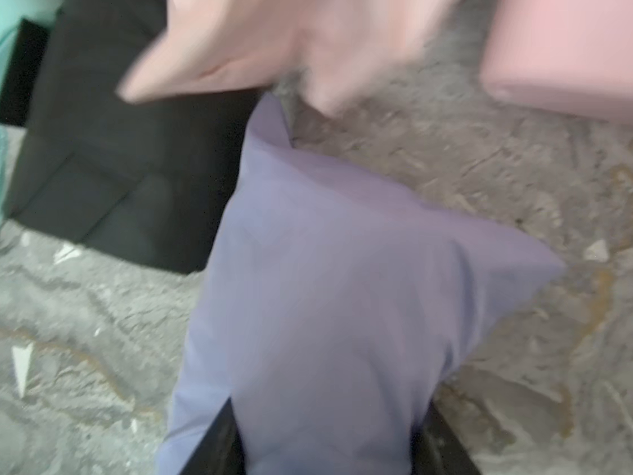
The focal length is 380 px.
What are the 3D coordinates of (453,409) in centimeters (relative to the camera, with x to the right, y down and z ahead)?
(4.2, 4.8, 11.9)

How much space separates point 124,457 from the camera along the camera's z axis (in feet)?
0.50

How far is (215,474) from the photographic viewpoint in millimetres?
74

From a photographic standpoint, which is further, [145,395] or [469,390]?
[145,395]

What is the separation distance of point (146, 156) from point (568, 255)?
121 millimetres

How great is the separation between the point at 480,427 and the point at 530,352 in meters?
0.03

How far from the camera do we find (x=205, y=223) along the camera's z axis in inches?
4.38

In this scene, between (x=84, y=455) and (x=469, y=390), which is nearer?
(x=469, y=390)

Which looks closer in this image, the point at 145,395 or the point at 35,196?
the point at 35,196

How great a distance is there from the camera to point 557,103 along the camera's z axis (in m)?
0.10

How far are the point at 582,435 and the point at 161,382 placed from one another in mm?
137

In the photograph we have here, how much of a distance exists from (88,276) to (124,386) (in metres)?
0.04

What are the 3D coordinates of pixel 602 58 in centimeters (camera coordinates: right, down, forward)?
(6.2, -3.6, 7.6)

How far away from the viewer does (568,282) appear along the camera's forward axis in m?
0.11

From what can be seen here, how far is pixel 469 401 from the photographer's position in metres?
0.12

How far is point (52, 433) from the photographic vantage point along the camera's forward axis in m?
0.16

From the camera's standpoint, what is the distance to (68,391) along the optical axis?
0.16 meters

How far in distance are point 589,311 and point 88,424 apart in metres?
0.18

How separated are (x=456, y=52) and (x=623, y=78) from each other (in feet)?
0.15

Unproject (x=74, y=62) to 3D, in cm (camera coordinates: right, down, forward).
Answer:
(-6.5, -4.4, 10.0)

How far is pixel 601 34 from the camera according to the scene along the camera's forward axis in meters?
0.07
